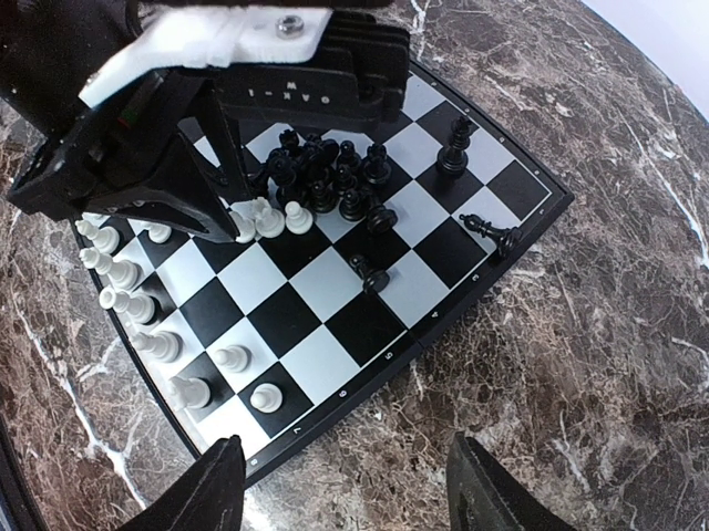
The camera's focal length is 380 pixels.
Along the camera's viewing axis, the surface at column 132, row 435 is 209 mm out.
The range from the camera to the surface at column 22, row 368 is 228 mm.
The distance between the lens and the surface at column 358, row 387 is 194 mm.
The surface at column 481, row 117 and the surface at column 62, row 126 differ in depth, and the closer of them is the surface at column 62, row 126.
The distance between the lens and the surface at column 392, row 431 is 200 mm.
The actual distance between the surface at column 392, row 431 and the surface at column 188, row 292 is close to 145 mm.
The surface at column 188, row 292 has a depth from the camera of 216 mm.
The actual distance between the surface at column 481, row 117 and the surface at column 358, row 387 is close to 191 mm.
